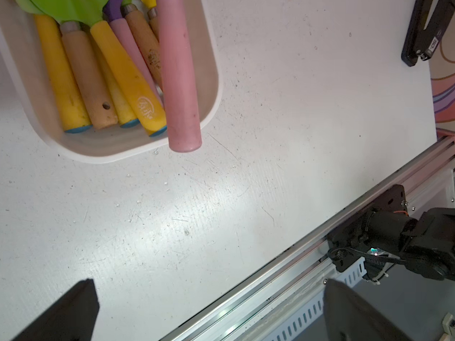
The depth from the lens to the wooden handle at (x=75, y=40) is 21.1 cm.
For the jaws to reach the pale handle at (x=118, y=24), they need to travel 8.2 cm left, 9.0 cm up and 18.9 cm forward.
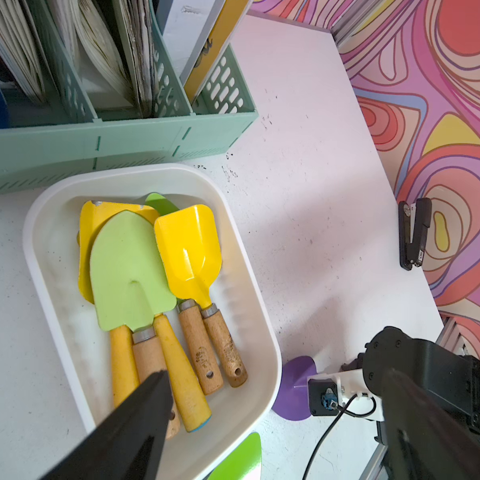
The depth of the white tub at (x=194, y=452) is 23.1 cm.
